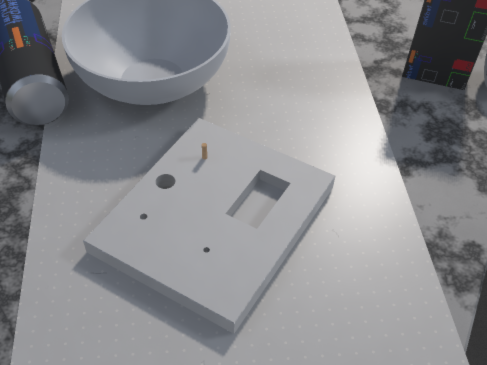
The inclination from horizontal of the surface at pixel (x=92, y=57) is 44 degrees.
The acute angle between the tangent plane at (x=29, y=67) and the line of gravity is 86 degrees.
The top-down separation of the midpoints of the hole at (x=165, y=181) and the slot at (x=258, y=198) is 7.5cm.
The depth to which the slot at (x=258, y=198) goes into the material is 1.1cm.
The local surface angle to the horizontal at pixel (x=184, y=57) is 30 degrees.
